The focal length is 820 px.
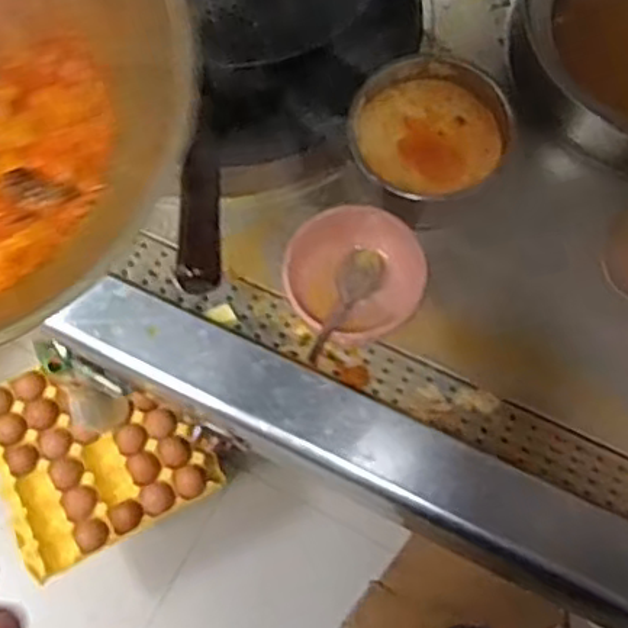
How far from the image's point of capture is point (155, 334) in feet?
2.48

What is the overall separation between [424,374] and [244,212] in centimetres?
24.3

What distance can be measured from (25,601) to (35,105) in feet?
3.63

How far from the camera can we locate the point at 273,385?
2.388 ft

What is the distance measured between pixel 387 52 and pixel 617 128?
0.24 m

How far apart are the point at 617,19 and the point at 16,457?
0.99 m

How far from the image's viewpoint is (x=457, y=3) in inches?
34.95

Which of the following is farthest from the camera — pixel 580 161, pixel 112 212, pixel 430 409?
pixel 580 161

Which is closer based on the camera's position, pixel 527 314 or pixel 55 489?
pixel 527 314

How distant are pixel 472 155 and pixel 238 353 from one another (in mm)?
287

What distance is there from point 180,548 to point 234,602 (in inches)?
5.19

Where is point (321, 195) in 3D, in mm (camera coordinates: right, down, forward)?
(8, -124, 834)

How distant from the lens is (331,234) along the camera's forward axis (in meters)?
0.77

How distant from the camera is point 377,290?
0.78 metres

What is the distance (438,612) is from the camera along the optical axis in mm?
1359

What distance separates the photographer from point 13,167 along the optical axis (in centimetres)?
43.3

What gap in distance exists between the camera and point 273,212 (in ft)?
2.71

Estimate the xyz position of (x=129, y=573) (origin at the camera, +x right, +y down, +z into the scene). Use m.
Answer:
(-0.308, 0.432, 1.403)

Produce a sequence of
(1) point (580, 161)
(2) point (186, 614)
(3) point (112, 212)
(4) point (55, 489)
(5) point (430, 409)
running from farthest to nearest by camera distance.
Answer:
(2) point (186, 614)
(4) point (55, 489)
(1) point (580, 161)
(5) point (430, 409)
(3) point (112, 212)

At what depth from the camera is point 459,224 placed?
34.17 inches

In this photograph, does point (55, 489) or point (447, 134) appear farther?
point (55, 489)

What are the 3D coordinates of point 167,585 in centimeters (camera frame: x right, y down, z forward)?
(-24.8, 45.6, 141.8)

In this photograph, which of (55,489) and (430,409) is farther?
(55,489)
